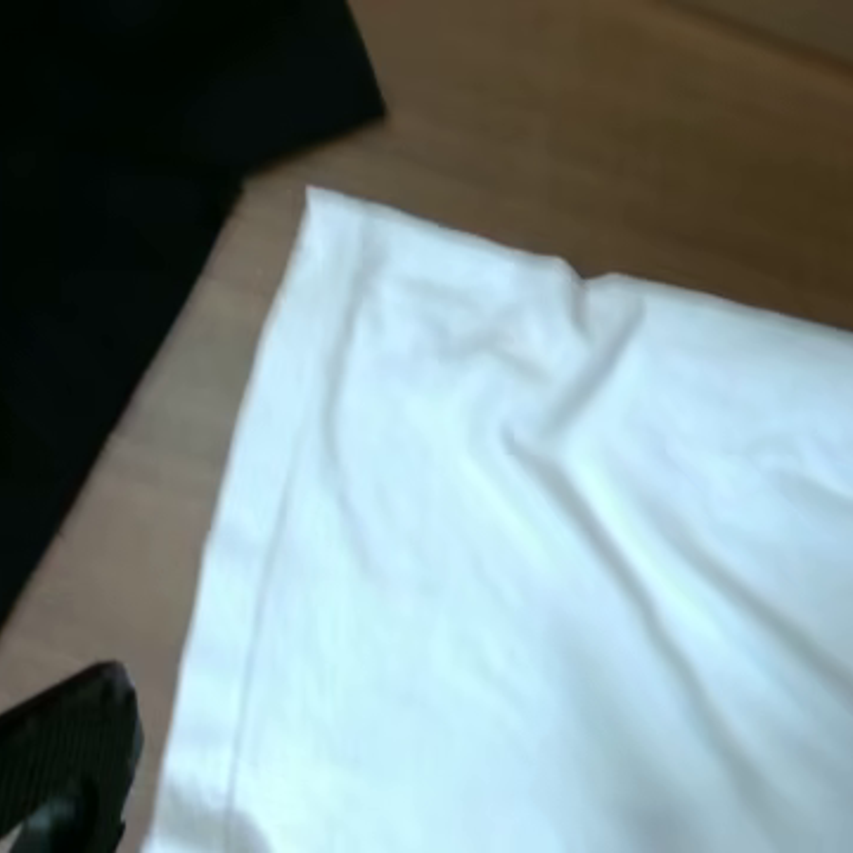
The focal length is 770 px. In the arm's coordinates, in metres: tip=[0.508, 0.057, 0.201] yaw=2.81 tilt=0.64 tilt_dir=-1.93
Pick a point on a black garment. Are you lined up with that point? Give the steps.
Black garment: at (10, 143)
Where the gripper would land if lowered straight down: (499, 613)
Offset right in the image ≈ -0.191 m
Offset up in the image ≈ 0.176 m
Image right, in the arm's axes = (cos(yaw), sin(yaw)) = (cos(2.81), sin(2.81)) = (-0.946, 0.326)
Image up, in the arm's axes = (-sin(yaw), cos(yaw)) = (-0.326, -0.946)
Move = offset right × image right + offset up × image up = -0.191 × (-0.946, 0.326) + 0.176 × (-0.326, -0.946) = (0.123, -0.229) m
New position = tip + move = (0.508, 0.057) + (0.123, -0.229) = (0.631, -0.172) m
Length of the move = √(0.123² + (-0.229)²) = 0.260 m
Lined up (within 0.02 m)? 0.260 ≥ 0.02, so no
